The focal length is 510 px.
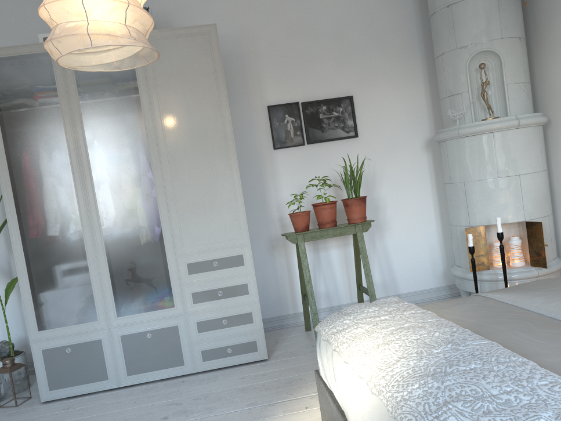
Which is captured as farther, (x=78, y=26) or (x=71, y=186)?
(x=71, y=186)

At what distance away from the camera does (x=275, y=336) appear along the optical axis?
3.86m

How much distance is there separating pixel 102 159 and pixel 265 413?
3.94m

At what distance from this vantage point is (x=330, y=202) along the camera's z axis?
11.7 feet

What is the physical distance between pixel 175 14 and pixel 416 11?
1.91 metres

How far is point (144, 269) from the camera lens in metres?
5.63

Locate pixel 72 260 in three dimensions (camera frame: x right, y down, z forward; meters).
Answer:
(-2.34, 0.56, 5.74)

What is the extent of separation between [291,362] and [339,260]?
1146 mm

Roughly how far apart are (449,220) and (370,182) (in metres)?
0.68

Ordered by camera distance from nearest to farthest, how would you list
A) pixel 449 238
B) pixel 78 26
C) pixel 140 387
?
pixel 78 26
pixel 140 387
pixel 449 238

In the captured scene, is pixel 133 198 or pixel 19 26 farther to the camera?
pixel 133 198

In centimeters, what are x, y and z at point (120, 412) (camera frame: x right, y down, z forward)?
(-89, 113, 285)

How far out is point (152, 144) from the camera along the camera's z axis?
3.20 m

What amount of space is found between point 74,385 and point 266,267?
63.3 inches

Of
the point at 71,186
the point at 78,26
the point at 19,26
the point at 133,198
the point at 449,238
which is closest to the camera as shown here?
the point at 78,26

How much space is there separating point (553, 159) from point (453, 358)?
3006mm

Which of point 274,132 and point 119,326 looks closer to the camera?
point 119,326

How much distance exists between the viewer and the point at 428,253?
168 inches

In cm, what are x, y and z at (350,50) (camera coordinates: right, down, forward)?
(55, -127, 411)

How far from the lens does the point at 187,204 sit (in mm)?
3240

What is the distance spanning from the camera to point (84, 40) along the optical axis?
1.45 m

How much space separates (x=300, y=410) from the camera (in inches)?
99.9

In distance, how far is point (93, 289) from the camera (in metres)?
3.17
